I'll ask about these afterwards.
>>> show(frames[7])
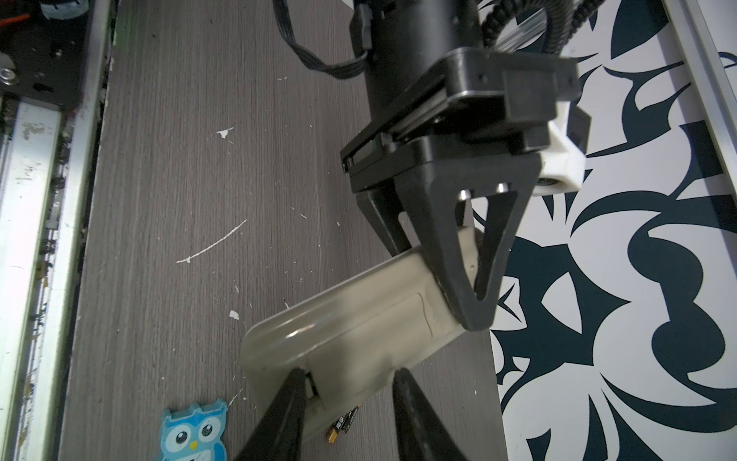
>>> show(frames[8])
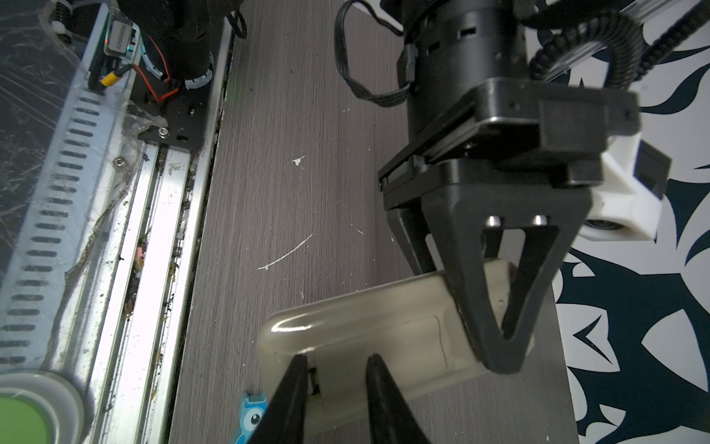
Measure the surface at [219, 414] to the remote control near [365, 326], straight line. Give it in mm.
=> 233 millimeters
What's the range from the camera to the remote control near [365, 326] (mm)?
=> 103 millimeters
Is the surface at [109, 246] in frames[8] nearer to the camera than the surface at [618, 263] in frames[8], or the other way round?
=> the surface at [109, 246] in frames[8]
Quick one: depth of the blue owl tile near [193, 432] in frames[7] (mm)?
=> 216 millimeters
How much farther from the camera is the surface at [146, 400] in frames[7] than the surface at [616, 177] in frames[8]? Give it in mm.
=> 93 millimeters
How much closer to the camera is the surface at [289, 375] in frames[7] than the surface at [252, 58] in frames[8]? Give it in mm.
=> 259 millimeters
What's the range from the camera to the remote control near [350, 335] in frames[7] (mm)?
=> 103 millimeters
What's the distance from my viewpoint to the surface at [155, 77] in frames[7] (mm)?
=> 263 millimeters
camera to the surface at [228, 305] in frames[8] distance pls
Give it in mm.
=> 268 millimeters
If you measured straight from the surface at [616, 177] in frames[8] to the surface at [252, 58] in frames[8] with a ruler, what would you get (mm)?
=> 392 millimeters
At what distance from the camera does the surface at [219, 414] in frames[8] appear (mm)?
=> 244 millimeters
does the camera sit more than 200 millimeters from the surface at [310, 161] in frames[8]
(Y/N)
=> Y
